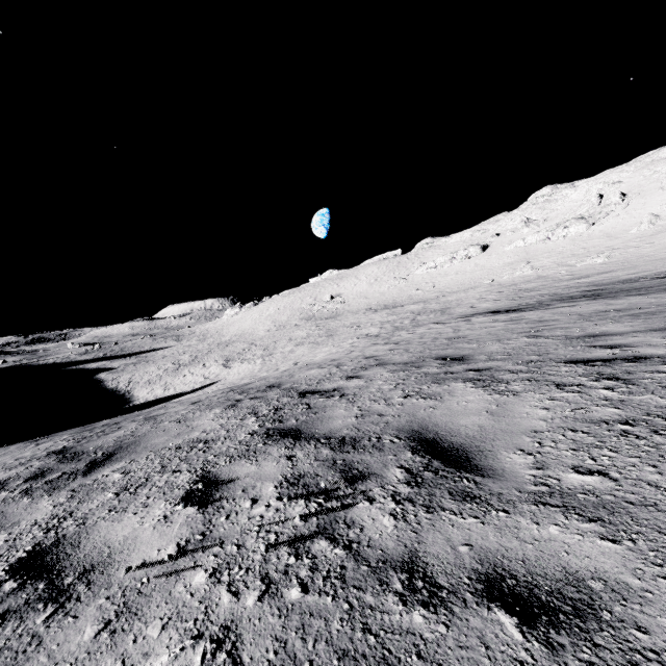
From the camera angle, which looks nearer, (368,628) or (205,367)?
(368,628)

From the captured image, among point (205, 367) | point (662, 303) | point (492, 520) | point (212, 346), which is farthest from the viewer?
point (212, 346)

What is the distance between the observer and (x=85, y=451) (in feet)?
16.1

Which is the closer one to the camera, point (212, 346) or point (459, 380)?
point (459, 380)

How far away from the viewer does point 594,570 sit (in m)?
1.37

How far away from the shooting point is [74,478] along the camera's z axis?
148 inches

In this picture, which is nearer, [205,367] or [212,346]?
[205,367]

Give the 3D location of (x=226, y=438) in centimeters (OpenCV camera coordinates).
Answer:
(-130, 129, 405)

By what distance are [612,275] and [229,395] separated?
30970 millimetres

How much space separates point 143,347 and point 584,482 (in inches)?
3480

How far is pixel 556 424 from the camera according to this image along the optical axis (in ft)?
9.05

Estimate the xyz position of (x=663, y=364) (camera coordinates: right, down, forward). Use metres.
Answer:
(3.64, 0.35, 3.67)

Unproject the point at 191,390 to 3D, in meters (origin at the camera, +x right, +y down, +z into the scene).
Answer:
(-13.49, 5.53, 31.86)

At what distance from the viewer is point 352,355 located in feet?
40.9

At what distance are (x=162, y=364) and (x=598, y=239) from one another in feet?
199

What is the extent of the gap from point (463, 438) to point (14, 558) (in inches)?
133

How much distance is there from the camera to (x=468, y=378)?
4688 mm

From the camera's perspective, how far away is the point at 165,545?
202 centimetres

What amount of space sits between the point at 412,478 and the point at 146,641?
166 centimetres

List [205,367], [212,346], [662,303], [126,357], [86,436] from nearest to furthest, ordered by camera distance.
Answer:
[86,436] → [662,303] → [205,367] → [212,346] → [126,357]

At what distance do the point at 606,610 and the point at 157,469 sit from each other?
3606mm

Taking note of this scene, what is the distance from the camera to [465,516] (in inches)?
72.2

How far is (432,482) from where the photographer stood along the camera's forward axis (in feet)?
7.33
